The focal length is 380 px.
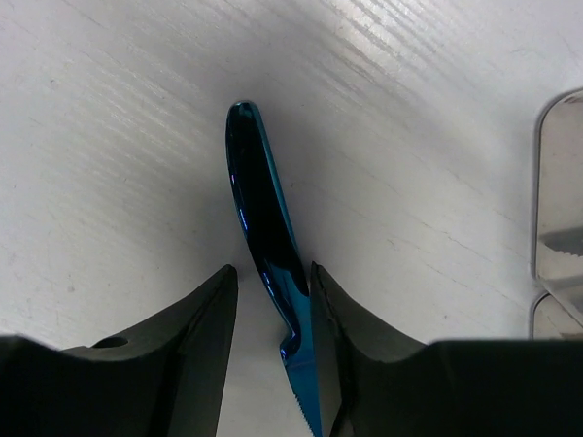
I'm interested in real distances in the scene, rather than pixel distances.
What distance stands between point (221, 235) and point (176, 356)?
7.3cm

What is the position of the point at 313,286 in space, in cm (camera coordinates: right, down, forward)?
(0.7, 2.4, 13.0)

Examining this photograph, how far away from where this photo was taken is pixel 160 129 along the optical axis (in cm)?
12.3

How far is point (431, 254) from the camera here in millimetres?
147

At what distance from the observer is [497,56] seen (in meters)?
0.116

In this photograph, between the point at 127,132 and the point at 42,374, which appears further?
the point at 127,132

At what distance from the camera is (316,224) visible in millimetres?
140

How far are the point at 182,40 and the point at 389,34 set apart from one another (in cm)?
6.0

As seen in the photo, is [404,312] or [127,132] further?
[404,312]

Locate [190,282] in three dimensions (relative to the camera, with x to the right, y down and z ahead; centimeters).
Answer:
(-4.0, 2.5, 15.0)

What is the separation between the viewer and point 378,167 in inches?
5.13

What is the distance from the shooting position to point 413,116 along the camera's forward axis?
0.403 ft

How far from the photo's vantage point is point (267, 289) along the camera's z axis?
0.148 m

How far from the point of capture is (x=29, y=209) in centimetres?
13.4

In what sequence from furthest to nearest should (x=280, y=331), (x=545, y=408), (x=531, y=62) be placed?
(x=280, y=331)
(x=531, y=62)
(x=545, y=408)

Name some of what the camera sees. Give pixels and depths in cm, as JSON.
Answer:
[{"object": "tray", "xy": [565, 185], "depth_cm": 13.3}, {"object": "blue knife", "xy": [259, 195], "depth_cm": 13.0}]

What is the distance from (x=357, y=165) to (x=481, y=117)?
0.042m

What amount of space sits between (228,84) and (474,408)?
0.358 ft
